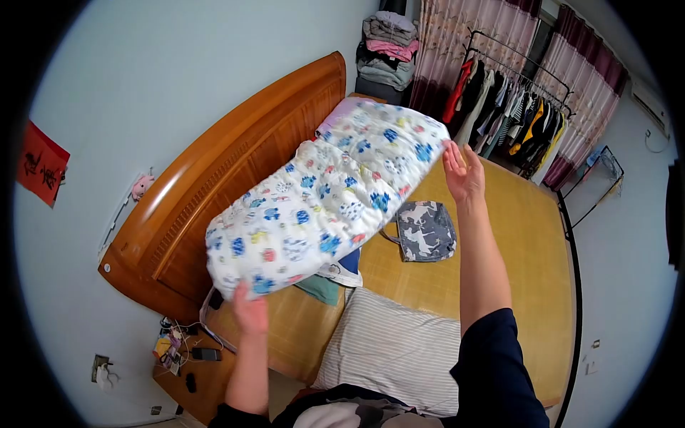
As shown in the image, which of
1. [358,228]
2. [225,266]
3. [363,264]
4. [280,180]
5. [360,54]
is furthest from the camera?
[360,54]

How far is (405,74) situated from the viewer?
68.17 inches

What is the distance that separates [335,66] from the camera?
1.225 metres

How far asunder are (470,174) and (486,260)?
16.1 centimetres

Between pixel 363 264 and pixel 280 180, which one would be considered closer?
pixel 280 180

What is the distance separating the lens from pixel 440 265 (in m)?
0.959

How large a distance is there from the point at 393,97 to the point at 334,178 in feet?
6.448

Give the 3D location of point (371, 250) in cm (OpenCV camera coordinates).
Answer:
(9.7, 15.3, 95.5)

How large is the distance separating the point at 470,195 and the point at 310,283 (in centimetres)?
66.6

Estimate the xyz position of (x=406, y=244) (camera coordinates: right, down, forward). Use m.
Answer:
(0.269, 0.135, 0.996)

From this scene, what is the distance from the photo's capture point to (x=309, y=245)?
14.11 inches

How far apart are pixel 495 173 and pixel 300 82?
1372 millimetres

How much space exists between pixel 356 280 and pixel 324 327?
0.229m

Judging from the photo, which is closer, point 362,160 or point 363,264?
point 362,160

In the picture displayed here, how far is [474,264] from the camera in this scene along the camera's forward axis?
1.015ft

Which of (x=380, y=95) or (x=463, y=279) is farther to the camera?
(x=380, y=95)

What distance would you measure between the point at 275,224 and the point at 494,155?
238.2 cm

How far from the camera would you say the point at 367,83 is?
6.233ft

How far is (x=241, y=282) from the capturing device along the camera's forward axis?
31.8 cm

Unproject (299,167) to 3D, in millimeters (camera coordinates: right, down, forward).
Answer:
(-123, -118, 525)

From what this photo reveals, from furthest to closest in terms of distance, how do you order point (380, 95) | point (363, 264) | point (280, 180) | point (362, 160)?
point (380, 95), point (363, 264), point (280, 180), point (362, 160)

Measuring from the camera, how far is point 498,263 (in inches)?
11.40

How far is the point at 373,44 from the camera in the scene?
5.011 ft
